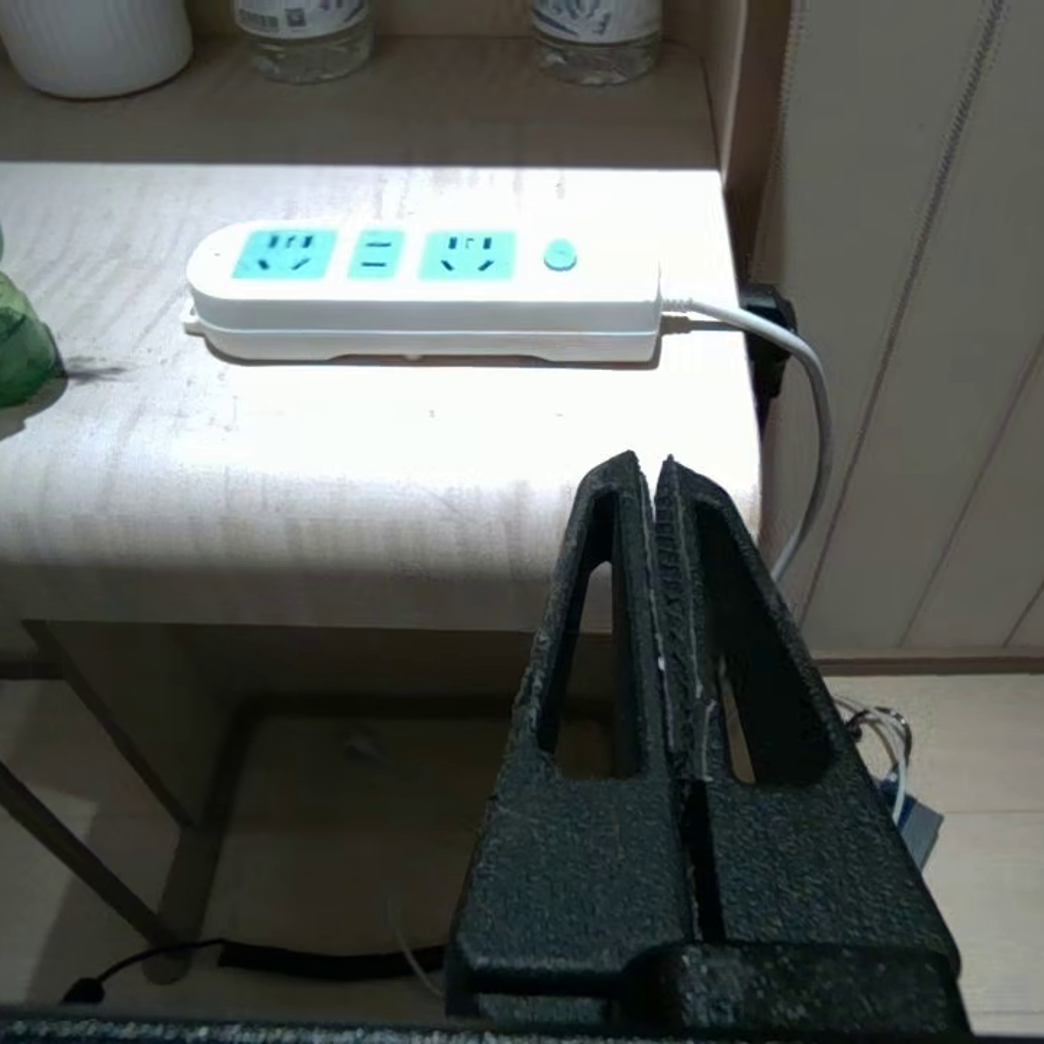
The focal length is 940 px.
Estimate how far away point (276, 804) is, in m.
1.020
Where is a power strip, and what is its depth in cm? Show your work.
Location: (316, 292)
Endpoints: (191, 289), (661, 299)
Apparent span = √((661 - 191)² + (299 - 289)²) = 470 px
Real span ≈ 15.8 cm
Depth = focal length · real span / apparent span = 940 · 15.8 / 470 = 31.6 cm
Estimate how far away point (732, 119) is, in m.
0.389
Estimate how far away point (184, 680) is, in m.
0.956
